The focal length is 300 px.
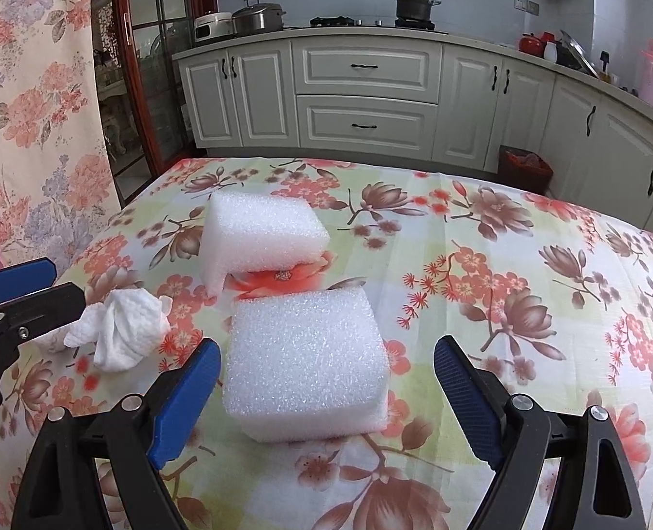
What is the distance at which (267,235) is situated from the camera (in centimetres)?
19.3

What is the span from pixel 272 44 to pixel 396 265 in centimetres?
153.3

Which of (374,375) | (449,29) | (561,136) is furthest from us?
(449,29)

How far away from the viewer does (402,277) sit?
8.37 inches

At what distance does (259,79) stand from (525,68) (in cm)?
136.8

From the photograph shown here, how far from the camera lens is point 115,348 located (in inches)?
5.57

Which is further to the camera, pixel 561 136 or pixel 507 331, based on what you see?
pixel 561 136

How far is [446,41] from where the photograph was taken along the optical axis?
3.214 ft

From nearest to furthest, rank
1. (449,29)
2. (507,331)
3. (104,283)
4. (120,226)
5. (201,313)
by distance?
1. (507,331)
2. (201,313)
3. (104,283)
4. (120,226)
5. (449,29)

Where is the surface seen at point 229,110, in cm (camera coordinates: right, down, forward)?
(-57.8, -91.5, 153.8)

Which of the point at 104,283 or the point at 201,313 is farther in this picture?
the point at 104,283

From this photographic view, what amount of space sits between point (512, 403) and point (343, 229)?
0.673ft

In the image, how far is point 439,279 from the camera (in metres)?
0.210

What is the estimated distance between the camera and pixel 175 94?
1.649m

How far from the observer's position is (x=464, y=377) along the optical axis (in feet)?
0.277

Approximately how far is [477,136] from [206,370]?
1578mm

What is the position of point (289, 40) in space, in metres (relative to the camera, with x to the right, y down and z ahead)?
(-0.188, -1.120, 1.176)

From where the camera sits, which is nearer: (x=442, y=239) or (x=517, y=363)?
(x=517, y=363)

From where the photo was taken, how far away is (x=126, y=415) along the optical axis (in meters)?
0.060

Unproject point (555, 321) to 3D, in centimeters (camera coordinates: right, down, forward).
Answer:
(17.2, 4.2, 17.3)

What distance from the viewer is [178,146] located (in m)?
1.882

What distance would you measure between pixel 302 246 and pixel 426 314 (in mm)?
98

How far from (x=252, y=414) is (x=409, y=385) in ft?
0.306
